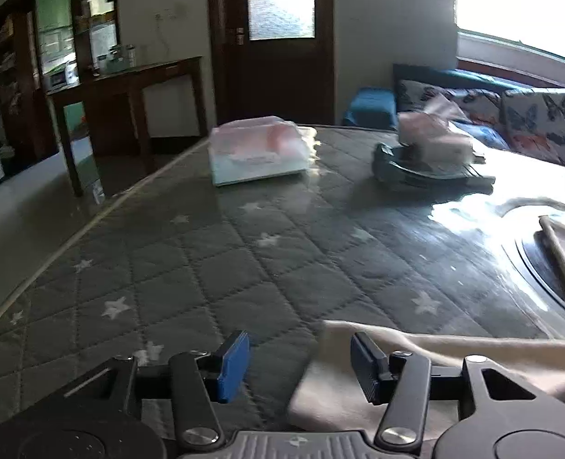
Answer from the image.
**Question:** Estimate how far from the lens the point at [510, 323] is.
**Answer:** Close to 0.203 metres.

**Question:** I need to know: is the point at [538, 191] nearer the camera than the point at [25, 335] is? (Y/N)
**Answer:** N.

**Question:** How far is the point at [25, 335] located from the point at [219, 44]?
**Answer:** Around 2.420 metres, point to point.

**Question:** Depth of the point at [35, 250] from the viewer?
**Answer:** Estimated at 1.600 metres.

**Question:** I need the depth offset of the point at [129, 162] relative to the point at [287, 198], please.
**Answer:** Close to 2.217 metres.

